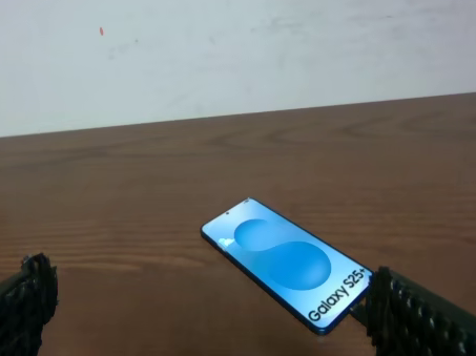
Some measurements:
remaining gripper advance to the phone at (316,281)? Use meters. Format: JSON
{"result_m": 0.137}
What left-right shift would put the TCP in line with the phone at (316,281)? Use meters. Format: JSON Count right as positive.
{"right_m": 0.087}
